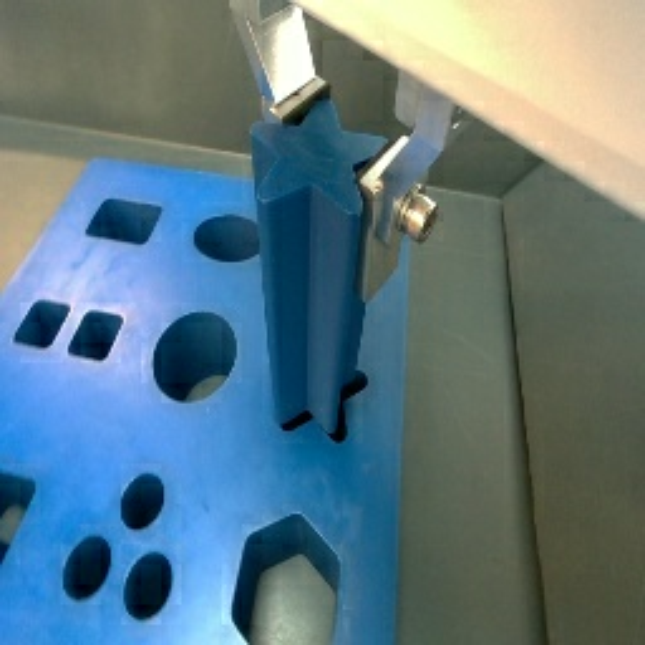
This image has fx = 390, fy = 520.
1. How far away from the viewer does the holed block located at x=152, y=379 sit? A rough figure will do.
Approximately 8 in.
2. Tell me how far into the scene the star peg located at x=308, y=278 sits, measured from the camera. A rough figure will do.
Approximately 5 in.
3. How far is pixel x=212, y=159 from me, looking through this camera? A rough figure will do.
Approximately 14 in.
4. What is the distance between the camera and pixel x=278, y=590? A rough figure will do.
Approximately 8 in.
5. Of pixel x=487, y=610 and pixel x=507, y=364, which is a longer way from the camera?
Pixel x=507, y=364.
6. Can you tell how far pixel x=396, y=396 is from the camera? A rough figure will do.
Approximately 8 in.
